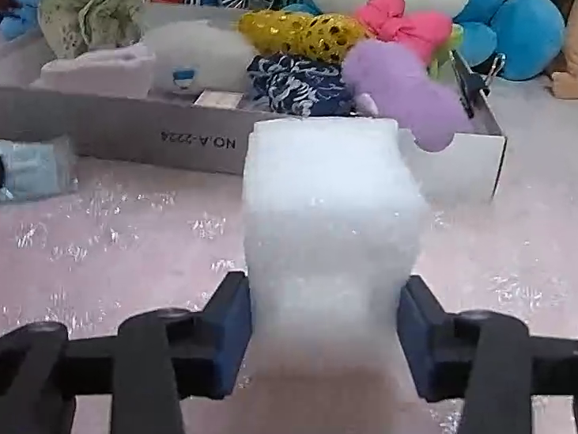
Can you tell how far the white foam block located at (331, 199) is from the camera (centimetres)?
Answer:
12.6 centimetres
How wide does the white foam block located at (331, 199) measure (centimetres)?
Answer:
3.8 centimetres
I'd like the real length of the white foam block located at (331, 199), please. (in centimetres)
Answer:
6.6 centimetres
